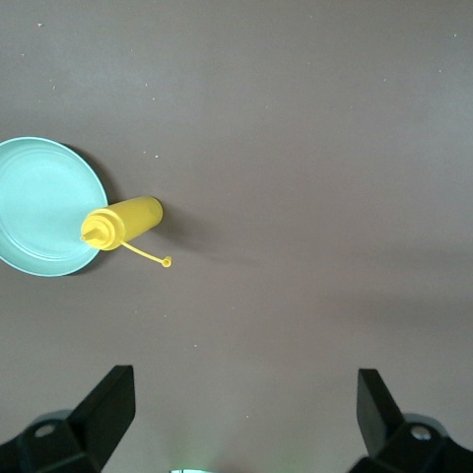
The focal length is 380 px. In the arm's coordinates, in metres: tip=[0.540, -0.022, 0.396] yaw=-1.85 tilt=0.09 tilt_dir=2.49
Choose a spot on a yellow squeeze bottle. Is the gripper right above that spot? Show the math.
Yellow squeeze bottle: at (108, 227)
Spot straight below the gripper: (273, 224)
Error right in the picture ~ -0.174 m
Error up in the picture ~ 0.022 m
Picture right, in the arm's axes = (cos(yaw), sin(yaw)) = (cos(-1.85), sin(-1.85)) = (-0.276, -0.961)
Picture up, in the arm's axes = (-sin(yaw), cos(yaw)) = (0.961, -0.276)
Move = error right * picture right + error up * picture up = -0.174 * (-0.276, -0.961) + 0.022 * (0.961, -0.276) = (0.069, 0.161) m
New position = tip + move = (0.540, -0.022) + (0.069, 0.161) = (0.609, 0.139) m
Distance to move = sqrt(0.069**2 + 0.161**2) = 0.175 m
Lined up (within 0.02 m)? 0.175 >= 0.02, so no
